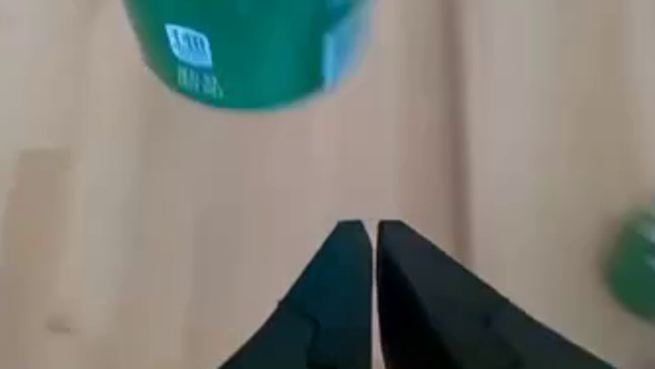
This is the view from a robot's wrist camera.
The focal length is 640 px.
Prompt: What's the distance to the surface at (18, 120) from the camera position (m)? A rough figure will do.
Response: approximately 0.47m

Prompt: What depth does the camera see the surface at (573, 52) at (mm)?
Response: approximately 412mm

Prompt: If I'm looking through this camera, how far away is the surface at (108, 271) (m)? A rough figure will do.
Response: approximately 0.44m

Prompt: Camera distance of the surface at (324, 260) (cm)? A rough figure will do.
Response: approximately 9cm

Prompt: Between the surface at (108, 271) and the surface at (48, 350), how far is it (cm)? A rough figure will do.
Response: approximately 6cm

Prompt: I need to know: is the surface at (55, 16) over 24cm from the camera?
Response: yes

